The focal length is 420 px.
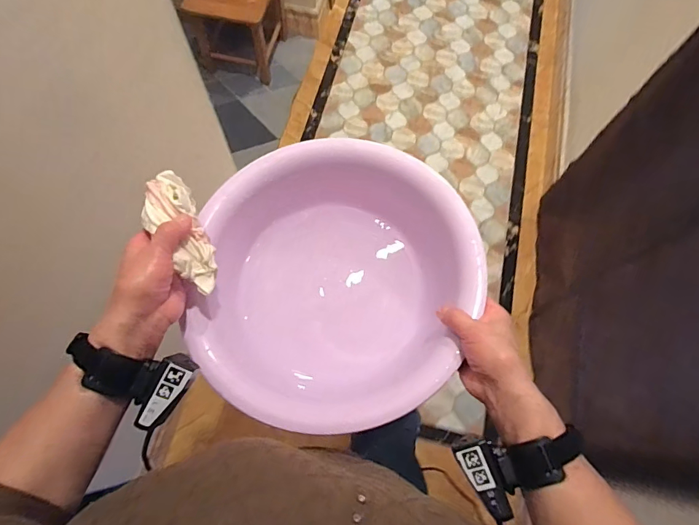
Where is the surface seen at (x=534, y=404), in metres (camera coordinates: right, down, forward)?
(0.163, 0.125, 0.367)

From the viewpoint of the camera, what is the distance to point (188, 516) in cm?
25.1

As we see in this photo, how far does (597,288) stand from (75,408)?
1.18m

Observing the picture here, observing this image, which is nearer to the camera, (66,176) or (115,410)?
(115,410)

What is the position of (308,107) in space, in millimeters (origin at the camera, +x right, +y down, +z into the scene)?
(-174, -651, 1749)

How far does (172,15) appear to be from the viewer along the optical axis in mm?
800

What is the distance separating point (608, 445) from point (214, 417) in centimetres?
107.9

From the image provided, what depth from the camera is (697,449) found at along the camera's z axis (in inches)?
27.17

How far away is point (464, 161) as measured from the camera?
5.510 ft

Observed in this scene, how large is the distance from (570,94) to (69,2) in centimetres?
169.3

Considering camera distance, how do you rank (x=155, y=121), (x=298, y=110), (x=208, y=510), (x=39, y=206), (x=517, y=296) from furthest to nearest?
(x=298, y=110) → (x=517, y=296) → (x=155, y=121) → (x=39, y=206) → (x=208, y=510)

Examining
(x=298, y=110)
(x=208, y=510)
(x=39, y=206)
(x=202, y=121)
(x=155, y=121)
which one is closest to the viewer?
(x=208, y=510)

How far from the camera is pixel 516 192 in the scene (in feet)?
5.42

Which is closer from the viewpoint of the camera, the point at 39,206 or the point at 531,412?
the point at 531,412

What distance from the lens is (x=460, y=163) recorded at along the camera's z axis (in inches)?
65.93

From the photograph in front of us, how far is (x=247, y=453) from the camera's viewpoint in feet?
1.00

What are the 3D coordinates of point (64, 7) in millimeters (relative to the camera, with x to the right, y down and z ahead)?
(-392, -350, 574)

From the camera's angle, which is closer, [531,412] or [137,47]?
[531,412]

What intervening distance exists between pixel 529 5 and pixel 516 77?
472 millimetres

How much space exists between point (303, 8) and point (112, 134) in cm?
139.2

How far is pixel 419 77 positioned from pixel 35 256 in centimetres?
165.6

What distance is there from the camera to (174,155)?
918mm

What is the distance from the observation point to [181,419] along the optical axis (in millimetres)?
1293
